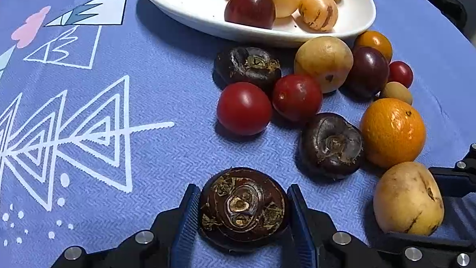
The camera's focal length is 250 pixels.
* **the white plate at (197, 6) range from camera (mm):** 213
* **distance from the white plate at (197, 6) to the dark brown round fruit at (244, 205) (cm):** 19
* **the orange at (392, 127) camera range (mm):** 127
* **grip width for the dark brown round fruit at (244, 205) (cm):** 4
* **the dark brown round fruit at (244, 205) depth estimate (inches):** 4
